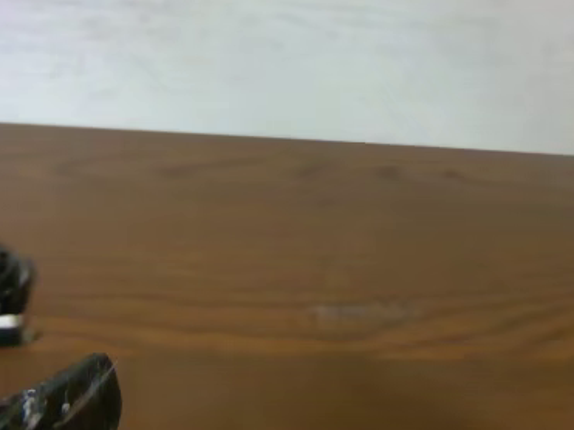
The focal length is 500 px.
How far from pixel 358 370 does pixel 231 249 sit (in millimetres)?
157

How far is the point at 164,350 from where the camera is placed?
0.330 m

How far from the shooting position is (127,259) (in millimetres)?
411

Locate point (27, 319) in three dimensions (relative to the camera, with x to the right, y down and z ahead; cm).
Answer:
(-16.8, 6.9, 35.5)

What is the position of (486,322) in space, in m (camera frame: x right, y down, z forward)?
(0.145, 0.078, 0.347)

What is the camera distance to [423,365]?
1.029 feet

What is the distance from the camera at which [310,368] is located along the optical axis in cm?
31.5

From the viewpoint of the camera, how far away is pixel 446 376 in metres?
0.306

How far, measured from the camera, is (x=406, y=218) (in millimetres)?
465

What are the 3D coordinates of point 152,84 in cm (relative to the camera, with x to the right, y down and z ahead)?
(-14.9, -14.8, 59.7)

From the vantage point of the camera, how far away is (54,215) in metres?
0.462

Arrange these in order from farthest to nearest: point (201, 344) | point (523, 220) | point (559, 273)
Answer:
point (523, 220), point (559, 273), point (201, 344)

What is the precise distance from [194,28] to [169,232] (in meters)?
0.248

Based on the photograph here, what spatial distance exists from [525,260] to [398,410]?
20.3 cm

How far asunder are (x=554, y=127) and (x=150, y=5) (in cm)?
49.0

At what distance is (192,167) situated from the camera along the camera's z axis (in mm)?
546

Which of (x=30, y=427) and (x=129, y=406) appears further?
(x=129, y=406)

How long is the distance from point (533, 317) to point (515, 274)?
0.052 meters

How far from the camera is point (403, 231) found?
1.466 feet

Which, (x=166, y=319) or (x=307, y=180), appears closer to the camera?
(x=166, y=319)

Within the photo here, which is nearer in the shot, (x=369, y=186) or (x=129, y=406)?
(x=129, y=406)

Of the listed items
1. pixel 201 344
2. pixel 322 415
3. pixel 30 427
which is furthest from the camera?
pixel 201 344

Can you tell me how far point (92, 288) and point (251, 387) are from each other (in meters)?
0.148
